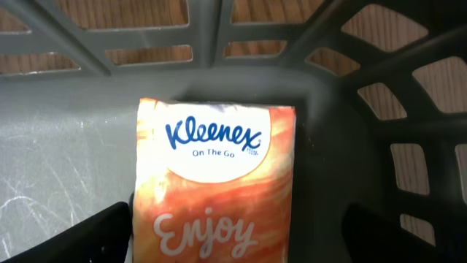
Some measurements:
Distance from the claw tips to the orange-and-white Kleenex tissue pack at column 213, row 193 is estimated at 3 cm.
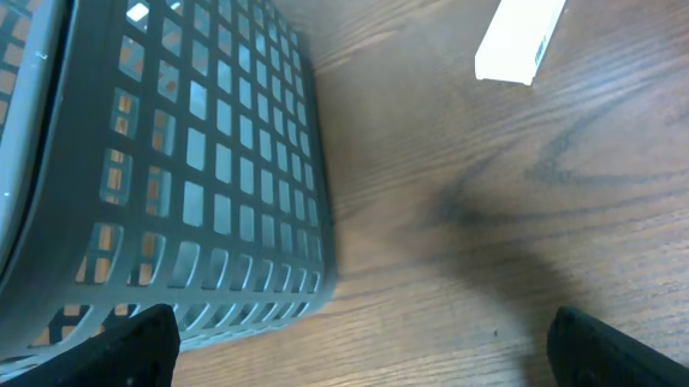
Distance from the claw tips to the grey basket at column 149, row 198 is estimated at 14 cm.
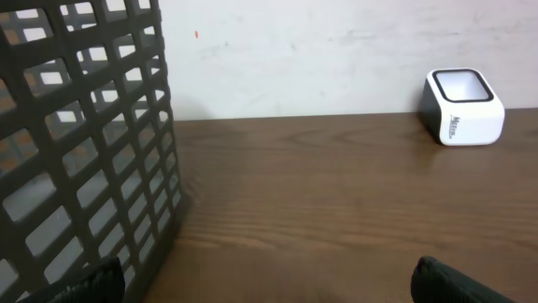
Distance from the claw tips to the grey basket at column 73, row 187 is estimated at 12 cm.
